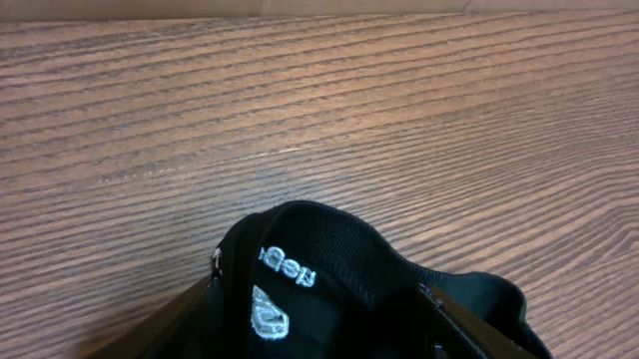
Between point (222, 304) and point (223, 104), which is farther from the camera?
point (223, 104)

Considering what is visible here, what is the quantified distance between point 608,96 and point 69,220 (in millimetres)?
323

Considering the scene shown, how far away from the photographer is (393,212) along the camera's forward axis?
149mm

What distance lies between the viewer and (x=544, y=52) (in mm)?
228

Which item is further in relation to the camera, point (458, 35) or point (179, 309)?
point (458, 35)

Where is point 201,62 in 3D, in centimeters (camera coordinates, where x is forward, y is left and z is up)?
(15.6, 5.8, 5.7)

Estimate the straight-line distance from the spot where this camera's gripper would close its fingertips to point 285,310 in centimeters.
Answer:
2.1

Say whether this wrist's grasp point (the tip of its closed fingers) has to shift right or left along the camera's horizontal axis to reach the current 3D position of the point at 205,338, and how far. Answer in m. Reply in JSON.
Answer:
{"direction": "left", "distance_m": 0.029}

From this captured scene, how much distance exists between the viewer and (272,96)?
0.16 metres

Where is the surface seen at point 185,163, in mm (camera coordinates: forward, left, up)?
(135, 56, 7)

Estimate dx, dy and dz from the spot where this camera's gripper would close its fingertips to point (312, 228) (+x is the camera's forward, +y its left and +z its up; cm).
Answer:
(1.4, 0.2, 1.7)

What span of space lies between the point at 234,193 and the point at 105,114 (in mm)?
64

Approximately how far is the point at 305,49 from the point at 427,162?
0.09 metres

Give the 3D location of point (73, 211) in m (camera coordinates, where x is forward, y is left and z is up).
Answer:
(0.117, 0.090, -0.012)

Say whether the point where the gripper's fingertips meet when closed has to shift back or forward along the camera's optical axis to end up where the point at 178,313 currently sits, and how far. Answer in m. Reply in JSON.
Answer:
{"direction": "back", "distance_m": 0.025}

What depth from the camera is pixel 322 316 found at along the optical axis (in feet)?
0.37

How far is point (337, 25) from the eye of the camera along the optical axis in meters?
0.19

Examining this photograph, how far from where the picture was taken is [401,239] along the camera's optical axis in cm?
14.5

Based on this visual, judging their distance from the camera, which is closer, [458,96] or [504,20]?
[458,96]

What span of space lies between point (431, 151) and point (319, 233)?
0.09 meters

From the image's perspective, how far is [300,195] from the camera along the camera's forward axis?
0.463ft

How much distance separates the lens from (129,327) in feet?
0.35

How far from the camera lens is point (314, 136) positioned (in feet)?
0.51

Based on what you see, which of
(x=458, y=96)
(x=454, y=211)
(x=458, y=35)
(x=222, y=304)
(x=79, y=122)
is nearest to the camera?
(x=222, y=304)

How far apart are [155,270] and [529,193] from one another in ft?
0.60

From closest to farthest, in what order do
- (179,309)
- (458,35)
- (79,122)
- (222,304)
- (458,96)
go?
(179,309) < (222,304) < (79,122) < (458,96) < (458,35)
